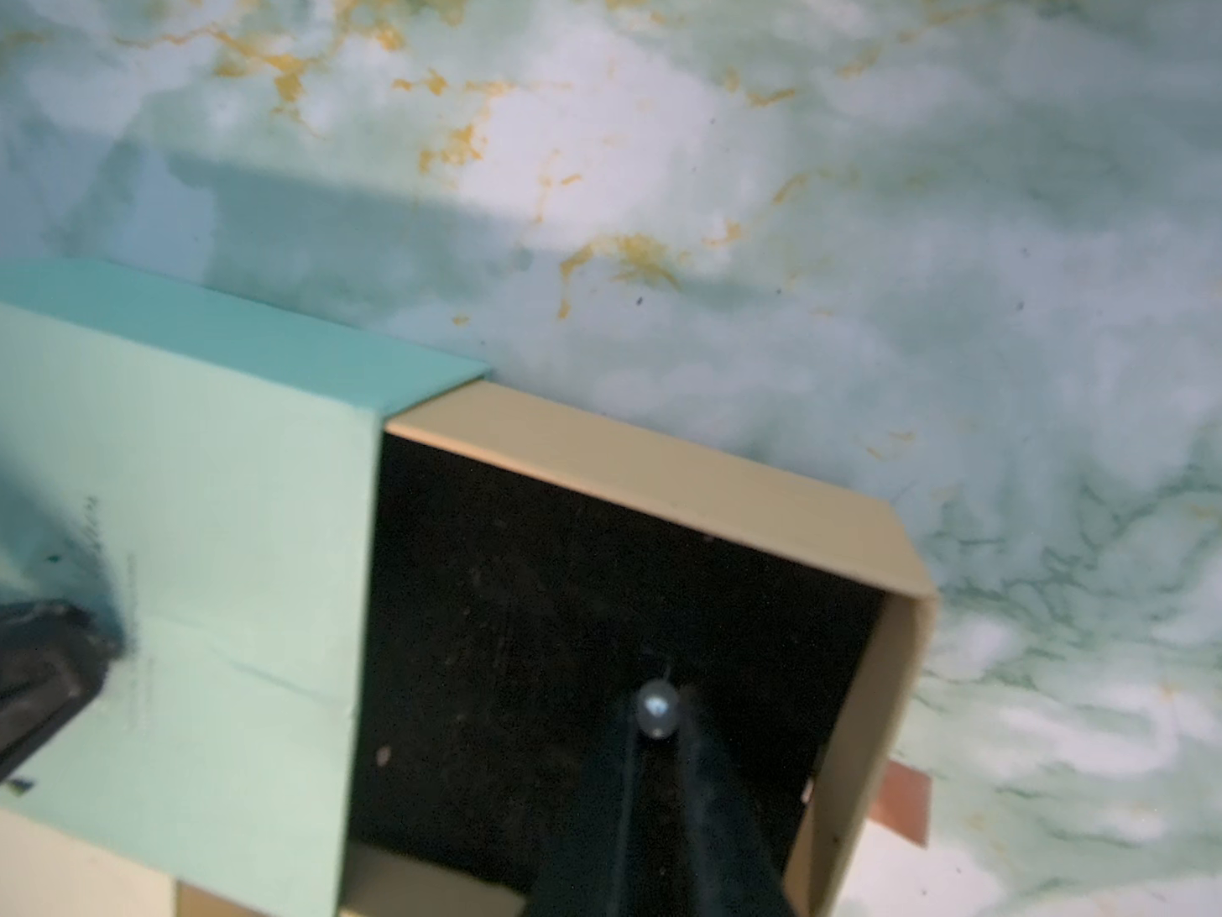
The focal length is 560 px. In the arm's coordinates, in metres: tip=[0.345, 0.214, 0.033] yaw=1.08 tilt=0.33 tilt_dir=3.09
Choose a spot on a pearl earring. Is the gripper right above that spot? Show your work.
Pearl earring: pixel (656, 705)
Going straight down, the gripper lands at: (641, 723)
Offset right in the picture: about 0.003 m
Offset up in the picture: about 0.007 m
Picture right, in the arm's axes = (cos(yaw), sin(yaw)) = (cos(1.08), sin(1.08)) = (0.471, 0.882)
Picture up, in the arm's axes = (-sin(yaw), cos(yaw)) = (-0.882, 0.471)
Move = offset right * picture right + offset up * picture up = 0.003 * (0.471, 0.882) + 0.007 * (-0.882, 0.471) = (-0.005, 0.006) m
Goal = tip + move = (0.345, 0.214) + (-0.005, 0.006) = (0.340, 0.220) m
Length of the move = sqrt((-0.005)^2 + 0.006^2) = 0.008 m
Lined up (within 0.02 m)? 0.008 < 0.02, so yes
